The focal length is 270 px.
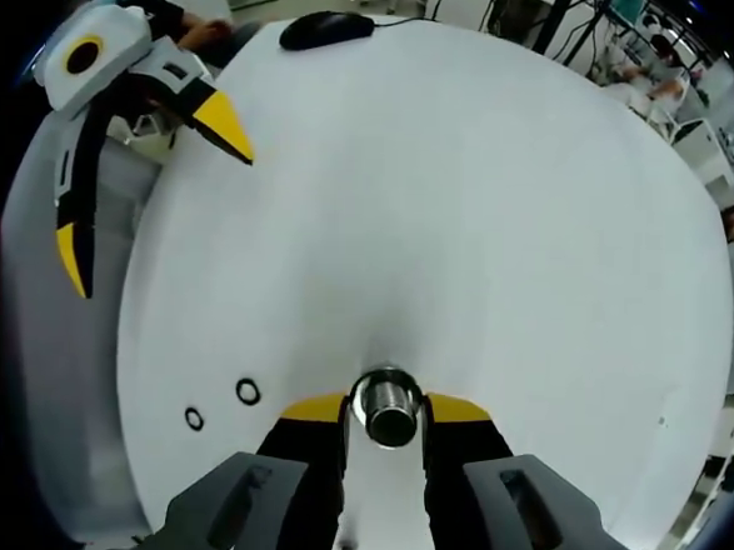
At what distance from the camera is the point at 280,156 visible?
181mm

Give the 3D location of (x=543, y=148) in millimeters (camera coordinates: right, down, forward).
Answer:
(158, -116, 181)

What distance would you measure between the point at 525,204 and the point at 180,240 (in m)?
0.267

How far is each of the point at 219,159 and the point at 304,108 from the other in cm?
8.4

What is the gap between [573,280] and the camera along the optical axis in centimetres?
15.7

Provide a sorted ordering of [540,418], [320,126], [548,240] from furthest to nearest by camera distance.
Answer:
[320,126] > [548,240] > [540,418]

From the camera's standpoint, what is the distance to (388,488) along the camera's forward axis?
0.133 m

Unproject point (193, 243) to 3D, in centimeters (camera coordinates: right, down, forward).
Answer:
(-13.2, -2.5, 16.9)

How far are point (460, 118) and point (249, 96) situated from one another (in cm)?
19.9

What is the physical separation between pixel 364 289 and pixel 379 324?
0.90 inches

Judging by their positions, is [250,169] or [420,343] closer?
[420,343]

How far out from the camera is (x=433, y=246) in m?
0.164

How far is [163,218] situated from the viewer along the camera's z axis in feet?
0.576

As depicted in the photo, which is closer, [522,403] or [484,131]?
[522,403]

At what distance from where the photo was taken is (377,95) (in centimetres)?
19.2

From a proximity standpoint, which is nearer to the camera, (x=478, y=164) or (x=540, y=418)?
(x=540, y=418)

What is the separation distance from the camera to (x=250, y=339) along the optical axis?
0.508 ft

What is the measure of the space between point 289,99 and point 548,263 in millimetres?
254

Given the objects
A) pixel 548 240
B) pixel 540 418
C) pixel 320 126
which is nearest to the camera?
pixel 540 418

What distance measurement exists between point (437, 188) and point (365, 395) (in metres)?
0.139

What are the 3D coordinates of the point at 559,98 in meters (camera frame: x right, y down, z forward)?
(0.226, -0.213, 0.198)

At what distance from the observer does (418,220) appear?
16.8 centimetres

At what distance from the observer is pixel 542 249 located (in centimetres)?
16.2
